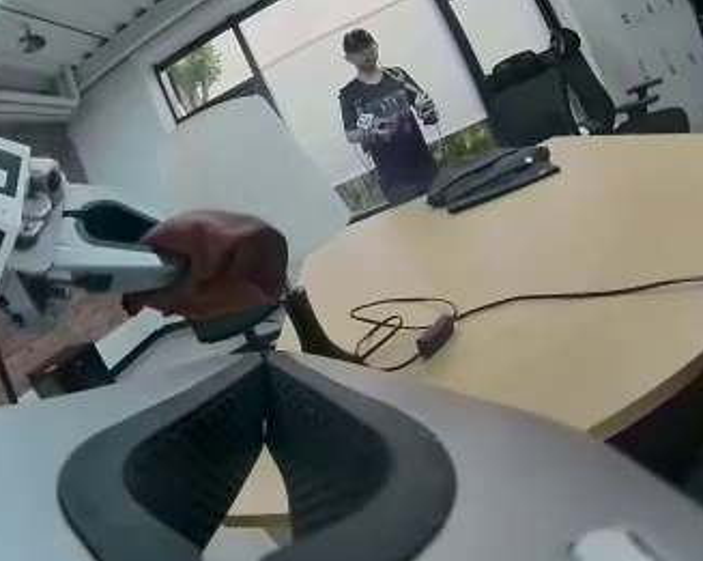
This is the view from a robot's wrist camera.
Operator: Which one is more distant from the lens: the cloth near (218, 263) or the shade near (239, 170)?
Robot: Probably the shade.
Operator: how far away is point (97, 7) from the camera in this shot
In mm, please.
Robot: 1370 mm, roughly.
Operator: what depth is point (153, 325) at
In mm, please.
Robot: I'd estimate 3010 mm.
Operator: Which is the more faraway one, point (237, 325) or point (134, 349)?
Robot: Point (134, 349) is farther.
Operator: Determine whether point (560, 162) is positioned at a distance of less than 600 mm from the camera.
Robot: no
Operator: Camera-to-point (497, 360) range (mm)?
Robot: 373 mm from the camera.
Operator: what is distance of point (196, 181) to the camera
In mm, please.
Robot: Roughly 271 mm from the viewpoint.
